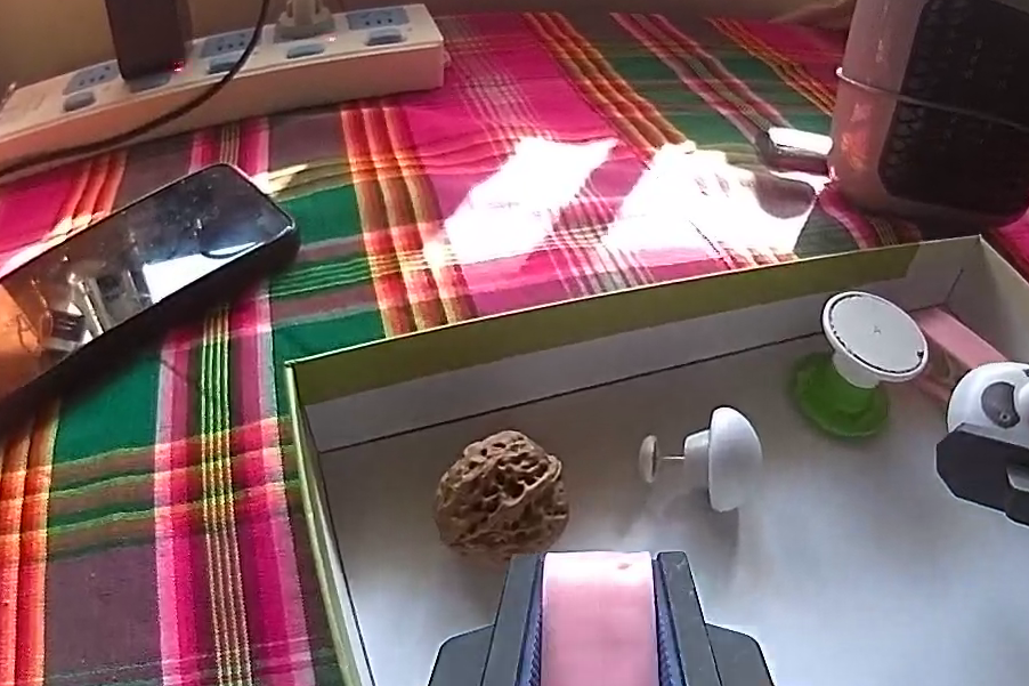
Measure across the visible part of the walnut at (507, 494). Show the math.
Real span ~ 3.0 cm
Endpoints: (433, 513), (563, 480)
Span in the image = sqrt((563 - 433)**2 + (513 - 480)**2) = 134 px
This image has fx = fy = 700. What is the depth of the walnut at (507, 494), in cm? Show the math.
Distance = focal length * real span / span in the image = 700 * 3.0 / 134 = 15.7 cm
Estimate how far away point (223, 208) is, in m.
0.230
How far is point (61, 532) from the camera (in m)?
0.151
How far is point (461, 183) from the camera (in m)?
0.271
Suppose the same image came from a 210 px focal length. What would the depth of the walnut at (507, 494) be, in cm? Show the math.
Distance = focal length * real span / span in the image = 210 * 3.0 / 134 = 4.7 cm
